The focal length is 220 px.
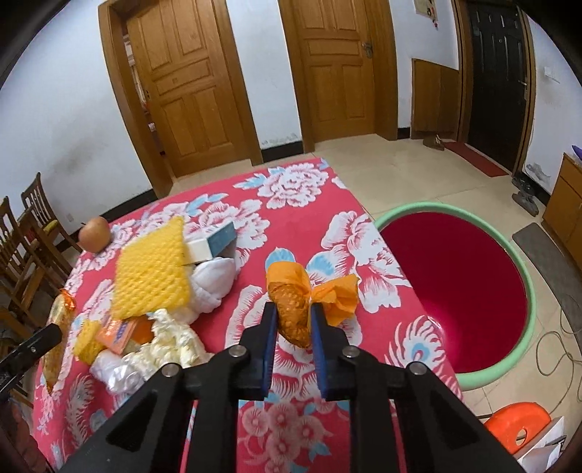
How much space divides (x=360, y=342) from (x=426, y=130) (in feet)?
8.289

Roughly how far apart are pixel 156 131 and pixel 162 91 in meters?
0.404

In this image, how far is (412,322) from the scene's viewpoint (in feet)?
0.513

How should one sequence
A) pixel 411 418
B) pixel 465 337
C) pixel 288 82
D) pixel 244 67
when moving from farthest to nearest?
pixel 288 82
pixel 244 67
pixel 465 337
pixel 411 418

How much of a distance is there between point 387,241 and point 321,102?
1929 mm

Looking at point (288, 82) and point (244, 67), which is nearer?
point (244, 67)

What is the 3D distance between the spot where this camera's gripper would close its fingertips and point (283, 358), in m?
0.052

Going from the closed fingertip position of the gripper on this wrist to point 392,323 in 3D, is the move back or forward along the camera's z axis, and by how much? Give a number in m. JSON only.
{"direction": "forward", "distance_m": 0.032}

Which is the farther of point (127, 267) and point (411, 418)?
point (127, 267)

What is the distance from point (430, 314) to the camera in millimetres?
375

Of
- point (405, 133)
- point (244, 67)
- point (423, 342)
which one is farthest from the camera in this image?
point (405, 133)

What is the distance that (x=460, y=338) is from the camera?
30.1 centimetres

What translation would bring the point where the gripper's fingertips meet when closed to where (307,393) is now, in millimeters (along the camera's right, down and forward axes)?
(10, 62, 5)

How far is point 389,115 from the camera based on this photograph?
1696mm

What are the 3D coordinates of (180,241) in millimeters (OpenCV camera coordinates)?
(-90, -9, 166)

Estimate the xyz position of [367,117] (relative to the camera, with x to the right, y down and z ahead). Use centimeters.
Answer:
(77.2, -137.7, 187.4)

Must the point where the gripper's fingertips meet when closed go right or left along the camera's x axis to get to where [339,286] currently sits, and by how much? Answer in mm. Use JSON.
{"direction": "right", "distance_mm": 29}

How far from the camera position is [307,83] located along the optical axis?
4.962 feet

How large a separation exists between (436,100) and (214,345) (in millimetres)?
2632

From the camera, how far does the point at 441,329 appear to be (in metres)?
0.353

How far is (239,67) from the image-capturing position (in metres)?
1.156

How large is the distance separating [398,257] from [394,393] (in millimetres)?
288

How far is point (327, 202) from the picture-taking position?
0.941 ft

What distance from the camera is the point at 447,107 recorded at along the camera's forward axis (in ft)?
5.146

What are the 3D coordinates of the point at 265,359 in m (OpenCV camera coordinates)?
(-0.010, 0.040, 0.076)

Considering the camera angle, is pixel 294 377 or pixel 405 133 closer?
pixel 294 377

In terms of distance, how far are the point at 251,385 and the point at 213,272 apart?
0.126 meters
